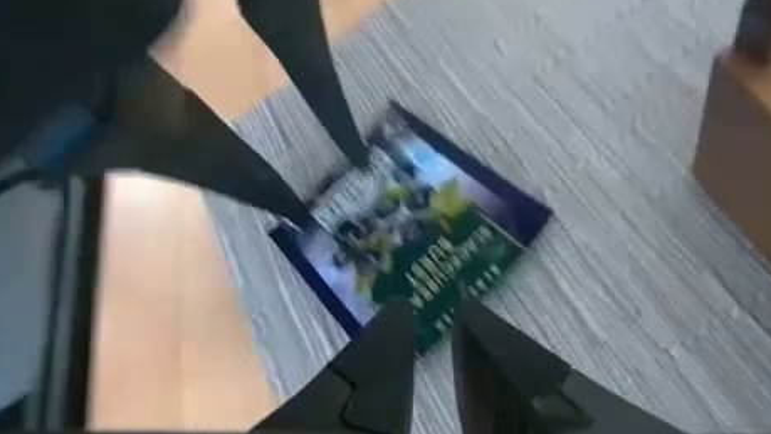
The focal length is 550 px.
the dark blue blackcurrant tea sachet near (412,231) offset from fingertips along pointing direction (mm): 68
